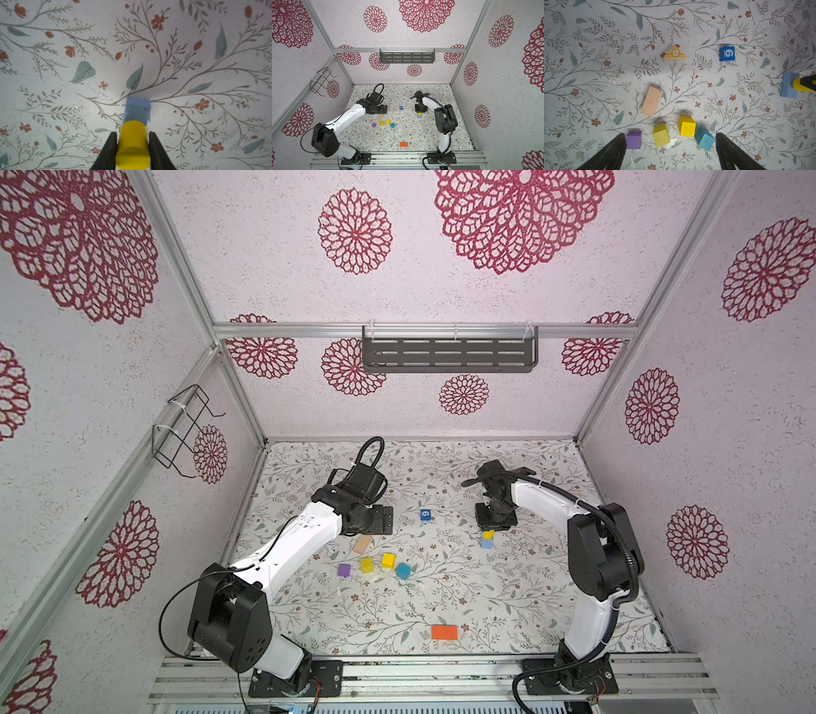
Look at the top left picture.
### Distance between the light blue block located at (137, 108) and the yellow cylinder located at (132, 147) please
(Unit: millimetres) No need to be exact.
41 mm

### Pick the nearer of the point at (211, 23) and the point at (221, 99).
The point at (211, 23)

### Order the yellow cylinder located at (132, 147) and the light blue block located at (137, 108) by distance to the camera: which is closest?
The yellow cylinder

### How far off is the point at (101, 34) from whoever took this picture (millimetres)? No need to be exact.
101 mm

### Less than 100 mm from the camera: is that where the point at (247, 135) is?
Nope

